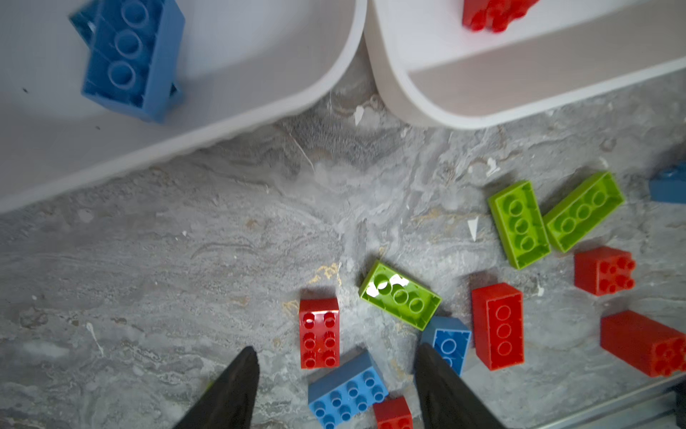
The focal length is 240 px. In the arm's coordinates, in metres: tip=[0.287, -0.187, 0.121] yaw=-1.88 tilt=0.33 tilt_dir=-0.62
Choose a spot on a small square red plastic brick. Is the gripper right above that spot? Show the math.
Small square red plastic brick: pixel (604, 267)
Going straight down, the gripper lands at: (323, 263)
Offset right in the picture ≈ 0.235 m
Offset up in the picture ≈ -0.004 m
Picture right, in the arm's axes = (cos(yaw), sin(yaw)) = (cos(-1.88), sin(-1.88)) = (-0.304, -0.953)
Picture up, in the arm's axes = (-sin(yaw), cos(yaw)) = (0.953, -0.304)
Move = offset right * picture right + offset up * picture up = 0.235 * (-0.304, -0.953) + (-0.004) * (0.953, -0.304) = (-0.075, -0.223) m
Goal = tip + move = (0.287, -0.187) + (-0.075, -0.223) = (0.212, -0.410) m
Distance to move = sqrt((-0.075)^2 + (-0.223)^2) = 0.235 m
Lined up (within 0.02 m)? 0.235 >= 0.02, so no
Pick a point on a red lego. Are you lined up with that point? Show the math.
Red lego: pixel (496, 301)
Going straight down, the gripper lands at: (323, 263)
Offset right in the picture ≈ 0.143 m
Offset up in the picture ≈ -0.030 m
Picture right, in the arm's axes = (cos(yaw), sin(yaw)) = (cos(-1.88), sin(-1.88)) = (-0.304, -0.953)
Picture up, in the arm's axes = (-sin(yaw), cos(yaw)) = (0.953, -0.304)
Move = offset right * picture right + offset up * picture up = 0.143 * (-0.304, -0.953) + (-0.030) * (0.953, -0.304) = (-0.072, -0.127) m
Goal = tip + move = (0.287, -0.187) + (-0.072, -0.127) = (0.215, -0.314) m
Distance to move = sqrt((-0.072)^2 + (-0.127)^2) = 0.146 m
Lined up (within 0.02 m)? 0.146 >= 0.02, so no
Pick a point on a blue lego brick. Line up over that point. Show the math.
Blue lego brick: pixel (344, 394)
Going straight down, the gripper lands at: (323, 263)
Offset right in the picture ≈ 0.015 m
Offset up in the picture ≈ -0.101 m
Picture right, in the arm's axes = (cos(yaw), sin(yaw)) = (cos(-1.88), sin(-1.88)) = (-0.304, -0.953)
Picture up, in the arm's axes = (-sin(yaw), cos(yaw)) = (0.953, -0.304)
Move = offset right * picture right + offset up * picture up = 0.015 * (-0.304, -0.953) + (-0.101) * (0.953, -0.304) = (-0.101, 0.016) m
Goal = tip + move = (0.287, -0.187) + (-0.101, 0.016) = (0.186, -0.171) m
Distance to move = sqrt((-0.101)^2 + 0.016^2) = 0.102 m
Already lined up (within 0.02 m)? 0.102 >= 0.02, so no
